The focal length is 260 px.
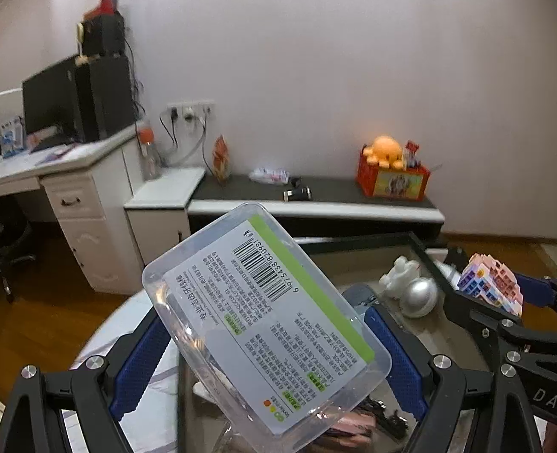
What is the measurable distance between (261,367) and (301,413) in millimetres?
21

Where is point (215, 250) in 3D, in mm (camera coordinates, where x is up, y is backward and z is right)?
(-9, -94, -23)

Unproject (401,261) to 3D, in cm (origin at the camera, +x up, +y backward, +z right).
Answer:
(-3.9, -28.0, 14.3)

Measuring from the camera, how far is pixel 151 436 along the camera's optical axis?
14.9 centimetres

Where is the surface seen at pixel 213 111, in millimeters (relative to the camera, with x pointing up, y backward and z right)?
(565, -1175, -311)

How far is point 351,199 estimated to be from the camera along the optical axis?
3.824ft

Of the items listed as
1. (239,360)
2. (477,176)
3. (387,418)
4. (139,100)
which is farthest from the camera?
(477,176)

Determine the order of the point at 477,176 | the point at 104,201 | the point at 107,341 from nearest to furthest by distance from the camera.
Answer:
the point at 107,341 → the point at 104,201 → the point at 477,176

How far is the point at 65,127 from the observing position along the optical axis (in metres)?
1.020

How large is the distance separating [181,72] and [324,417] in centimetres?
136.0

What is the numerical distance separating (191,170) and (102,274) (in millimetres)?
707

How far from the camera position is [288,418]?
6.8cm

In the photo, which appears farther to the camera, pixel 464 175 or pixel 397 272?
pixel 464 175

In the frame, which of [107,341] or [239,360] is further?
[107,341]

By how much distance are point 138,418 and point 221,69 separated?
128.4 centimetres

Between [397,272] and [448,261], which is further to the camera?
[448,261]

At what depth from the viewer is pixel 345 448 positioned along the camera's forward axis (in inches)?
5.08

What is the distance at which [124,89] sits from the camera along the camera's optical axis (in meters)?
0.951

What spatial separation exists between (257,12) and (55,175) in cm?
111.6

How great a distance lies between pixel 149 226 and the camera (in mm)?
1078

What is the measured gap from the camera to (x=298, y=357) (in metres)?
0.078

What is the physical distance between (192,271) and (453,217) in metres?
1.878

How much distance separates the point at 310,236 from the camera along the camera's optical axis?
3.680 feet
